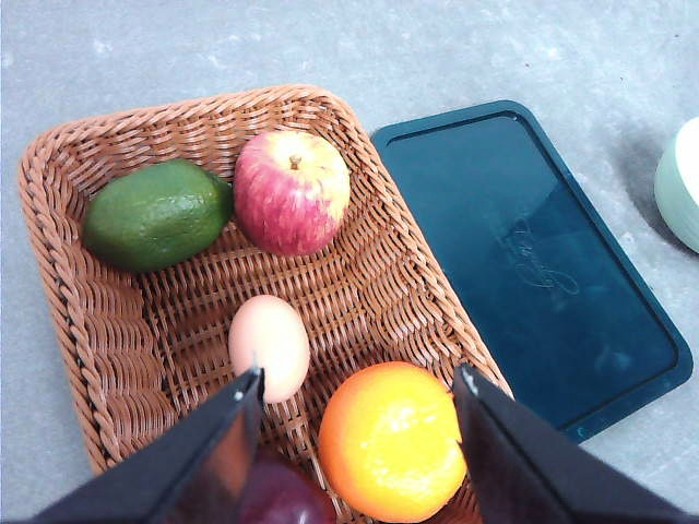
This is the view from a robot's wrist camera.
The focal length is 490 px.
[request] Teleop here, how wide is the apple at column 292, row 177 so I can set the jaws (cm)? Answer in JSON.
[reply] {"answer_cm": 6.7}
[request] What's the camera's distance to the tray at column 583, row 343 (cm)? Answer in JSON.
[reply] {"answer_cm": 36.6}
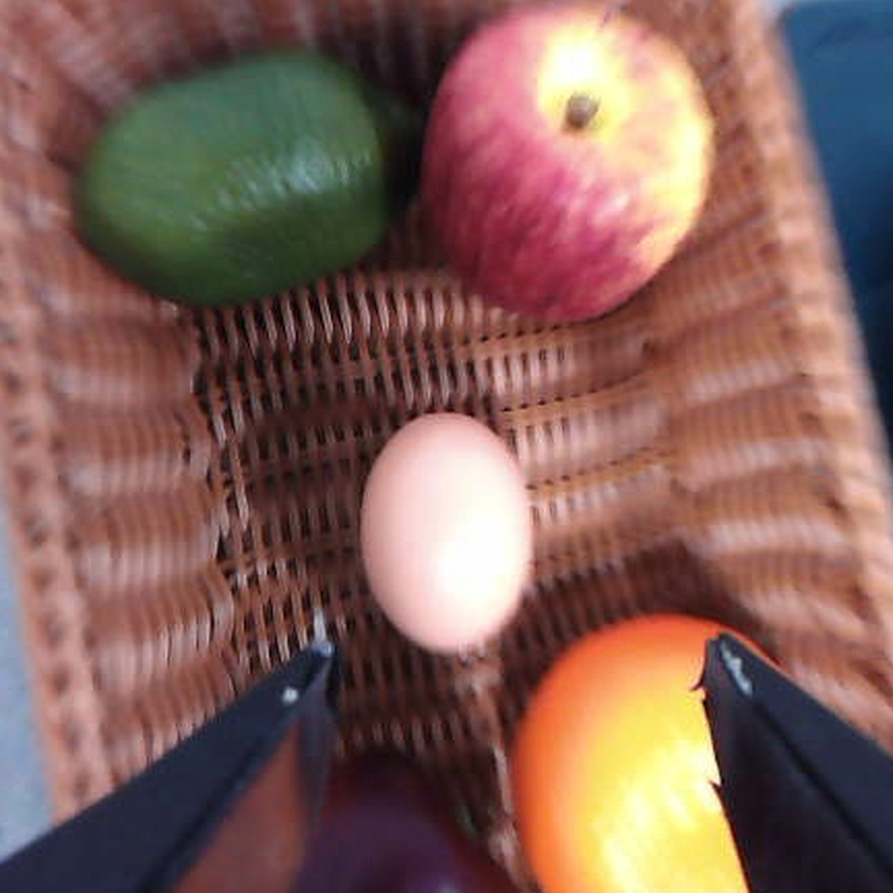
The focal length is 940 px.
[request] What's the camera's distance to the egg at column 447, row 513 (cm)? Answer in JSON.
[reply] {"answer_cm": 22.7}
